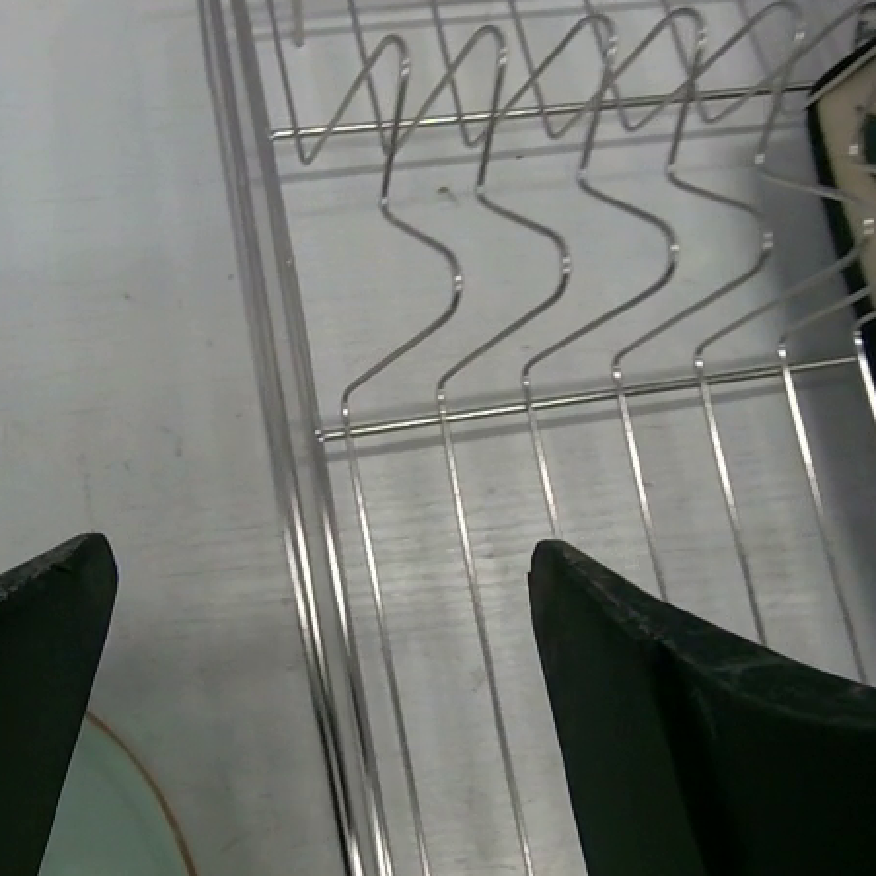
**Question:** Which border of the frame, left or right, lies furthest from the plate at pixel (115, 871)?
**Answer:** right

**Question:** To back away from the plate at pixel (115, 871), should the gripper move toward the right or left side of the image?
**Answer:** right

